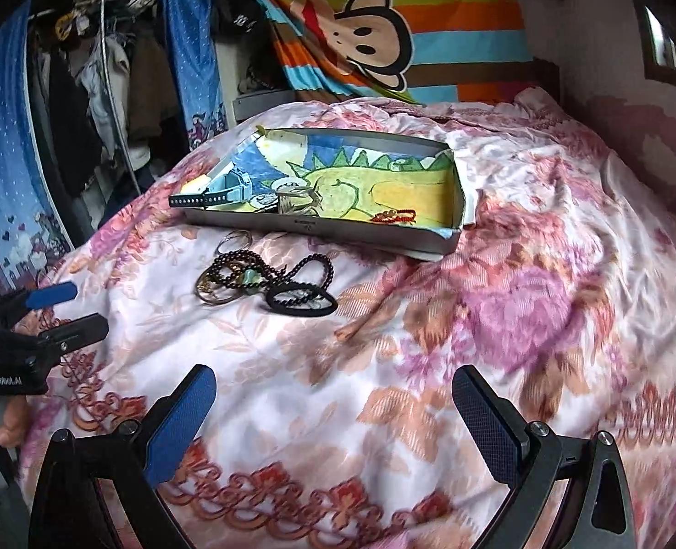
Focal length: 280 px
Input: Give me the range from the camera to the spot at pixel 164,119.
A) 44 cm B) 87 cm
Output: B) 87 cm
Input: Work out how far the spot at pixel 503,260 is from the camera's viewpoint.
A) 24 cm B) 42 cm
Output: A) 24 cm
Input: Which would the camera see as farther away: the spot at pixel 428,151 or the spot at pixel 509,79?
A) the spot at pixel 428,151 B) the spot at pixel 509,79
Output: B) the spot at pixel 509,79
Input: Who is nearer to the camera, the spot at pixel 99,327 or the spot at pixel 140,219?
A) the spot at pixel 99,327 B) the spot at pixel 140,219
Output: A) the spot at pixel 99,327
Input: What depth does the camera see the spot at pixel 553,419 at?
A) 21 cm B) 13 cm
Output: B) 13 cm
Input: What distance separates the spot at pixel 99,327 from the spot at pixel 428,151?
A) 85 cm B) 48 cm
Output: B) 48 cm
